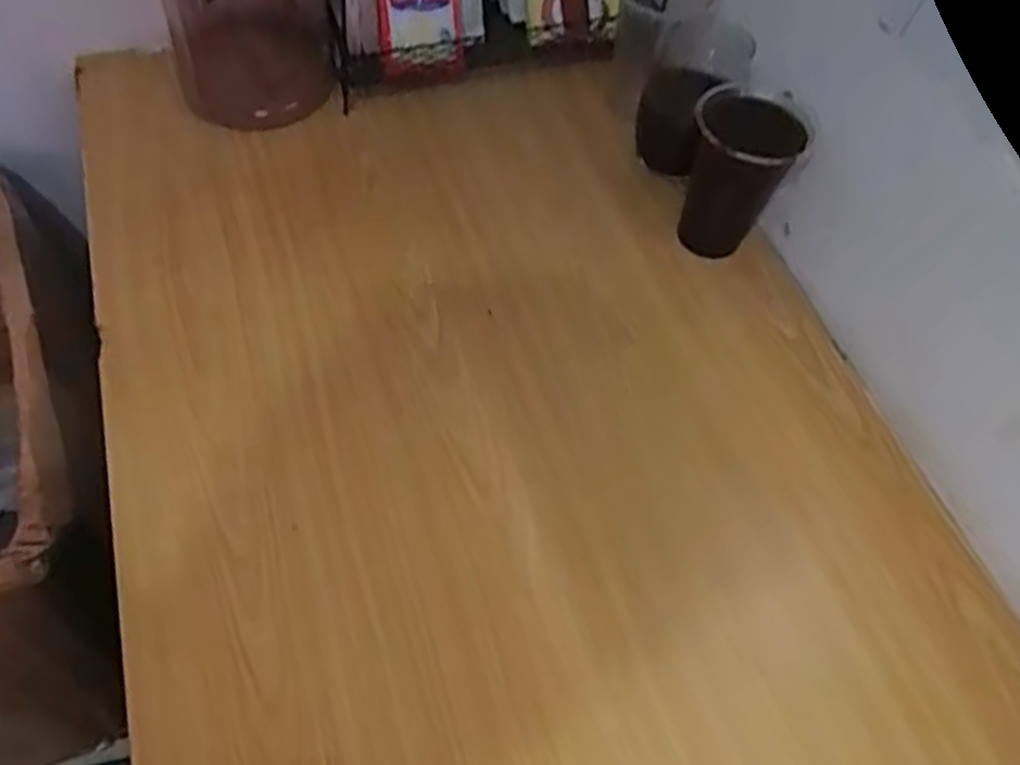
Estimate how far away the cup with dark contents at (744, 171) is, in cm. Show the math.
Opposite edges: (760, 92), (708, 259)
Physical span: about 13.9 cm
Span in pixels = sqrt((760 - 708)^2 + (259 - 92)^2) = 175 px
Focal length: about 840 px
Depth = focal length * physical span / span in pixels = 840 * 13.9 / 175 = 66.7 cm
